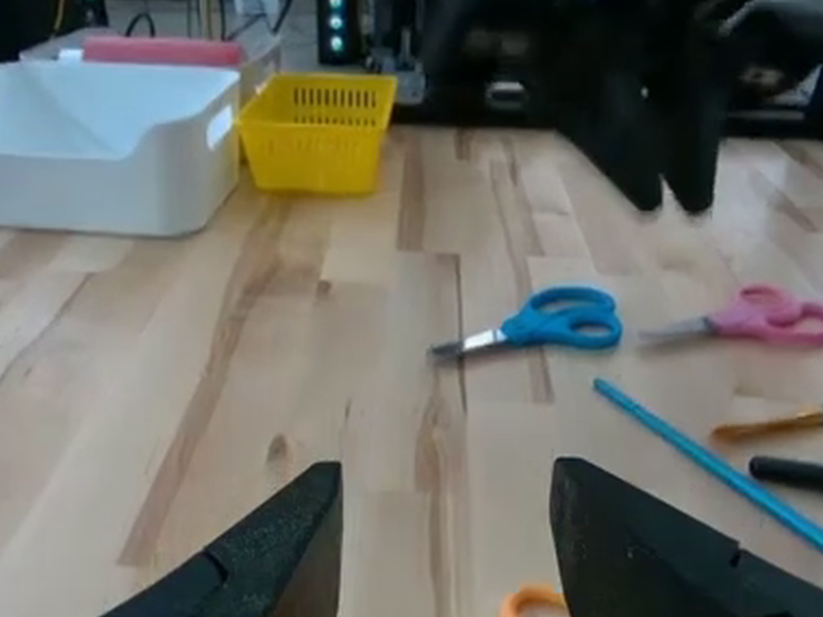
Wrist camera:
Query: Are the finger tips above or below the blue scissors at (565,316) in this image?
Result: Below
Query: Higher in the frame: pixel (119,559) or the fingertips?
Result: The fingertips
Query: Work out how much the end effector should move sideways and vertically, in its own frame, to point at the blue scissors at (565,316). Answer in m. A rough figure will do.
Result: Right by 0.09 m, down by 0.05 m
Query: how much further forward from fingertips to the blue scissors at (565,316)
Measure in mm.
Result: 286 mm
